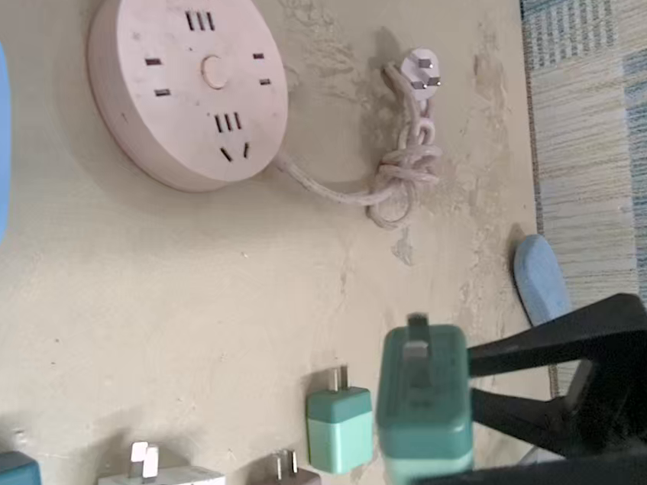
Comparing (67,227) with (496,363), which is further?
(67,227)

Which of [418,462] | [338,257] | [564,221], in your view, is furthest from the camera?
[564,221]

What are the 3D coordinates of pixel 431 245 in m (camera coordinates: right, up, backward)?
(0.094, -0.004, -0.442)

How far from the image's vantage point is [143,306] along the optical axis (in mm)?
246

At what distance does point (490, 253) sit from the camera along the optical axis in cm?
53.4

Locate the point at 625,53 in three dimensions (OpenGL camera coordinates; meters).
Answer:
(0.358, 0.205, -0.622)

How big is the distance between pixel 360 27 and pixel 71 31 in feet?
0.680

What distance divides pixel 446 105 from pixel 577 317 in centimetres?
32.1

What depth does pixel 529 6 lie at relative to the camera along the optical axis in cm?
69.0

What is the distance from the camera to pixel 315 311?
0.332 meters

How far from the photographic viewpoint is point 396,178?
401 millimetres

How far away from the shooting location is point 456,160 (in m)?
0.478

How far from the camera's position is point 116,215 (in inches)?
9.43

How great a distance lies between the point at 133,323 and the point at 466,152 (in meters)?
0.358

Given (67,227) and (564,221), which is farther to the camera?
(564,221)

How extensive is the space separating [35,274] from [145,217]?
0.179 ft

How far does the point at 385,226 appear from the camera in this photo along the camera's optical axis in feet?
1.284

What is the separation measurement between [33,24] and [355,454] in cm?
26.7

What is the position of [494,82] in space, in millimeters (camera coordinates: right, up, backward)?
(177, 151, -546)

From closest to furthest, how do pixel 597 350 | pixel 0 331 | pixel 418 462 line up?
pixel 418 462, pixel 597 350, pixel 0 331

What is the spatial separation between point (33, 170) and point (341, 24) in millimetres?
227

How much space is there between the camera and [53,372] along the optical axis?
8.45 inches

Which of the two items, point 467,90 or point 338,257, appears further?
point 467,90
